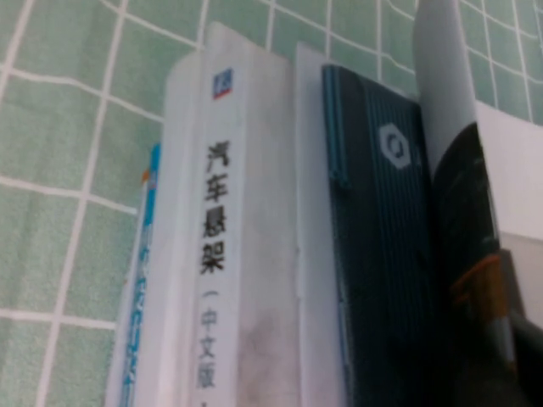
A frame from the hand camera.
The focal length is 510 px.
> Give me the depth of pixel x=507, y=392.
3.2 in
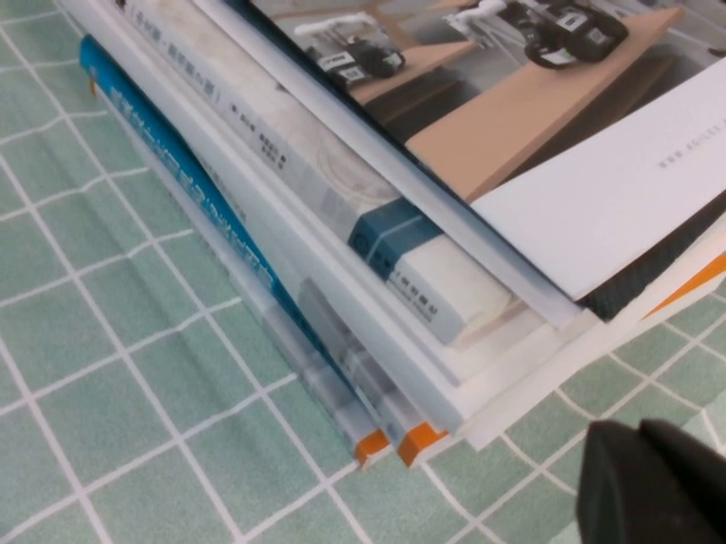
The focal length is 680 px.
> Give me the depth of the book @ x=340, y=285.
8.7 in
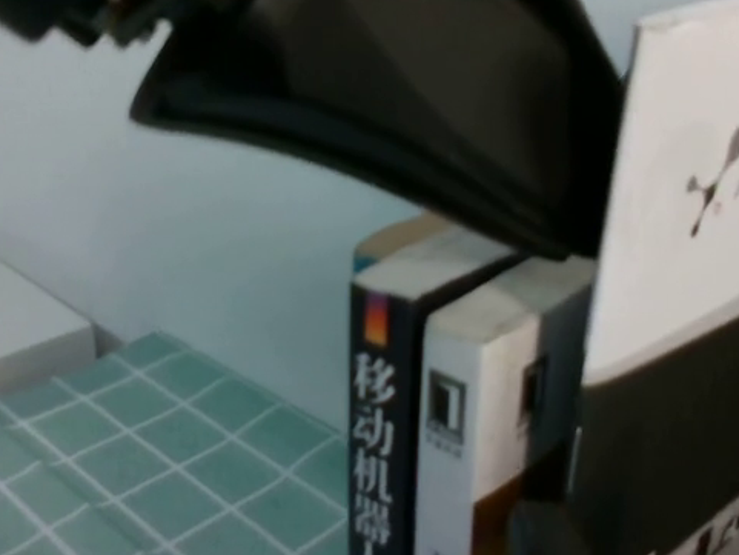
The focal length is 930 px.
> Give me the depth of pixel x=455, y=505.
6.3 in
